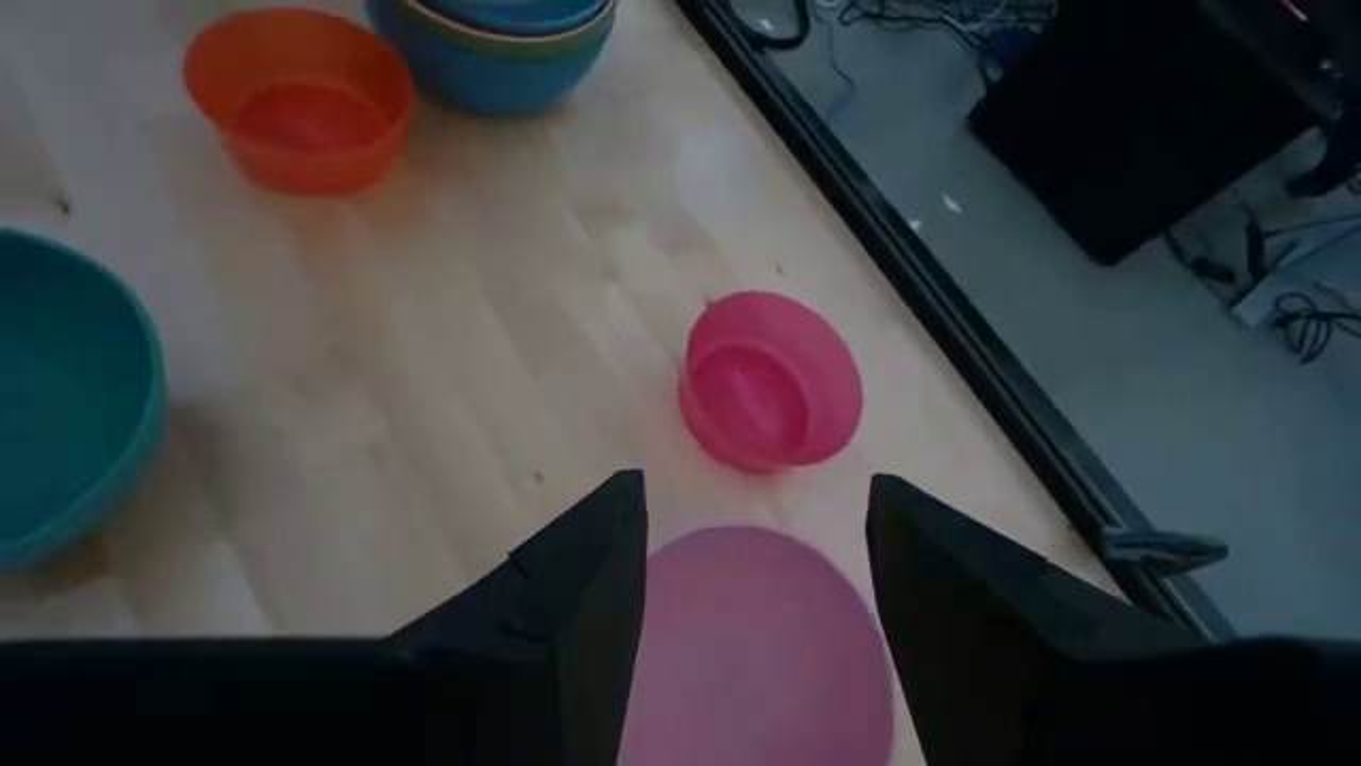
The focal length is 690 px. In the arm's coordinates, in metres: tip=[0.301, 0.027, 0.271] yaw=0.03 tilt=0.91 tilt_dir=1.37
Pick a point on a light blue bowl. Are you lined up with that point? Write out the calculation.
Light blue bowl: at (479, 69)
Spot straight below the gripper: (542, 687)
Error right in the picture ≈ -0.086 m
Error up in the picture ≈ 0.353 m
Picture right, in the arm's axes = (cos(yaw), sin(yaw)) = (cos(0.03), sin(0.03)) = (1.000, 0.030)
Picture up, in the arm's axes = (-sin(yaw), cos(yaw)) = (-0.030, 1.000)
Move = error right · picture right + error up · picture up = -0.086 · (1.000, 0.030) + 0.353 · (-0.030, 1.000) = (-0.097, 0.350) m
New position = tip + move = (0.301, 0.027) + (-0.097, 0.350) = (0.204, 0.377) m
Length of the move = √((-0.097)² + 0.350²) = 0.363 m
Lined up (within 0.02 m)? 0.363 ≥ 0.02, so no
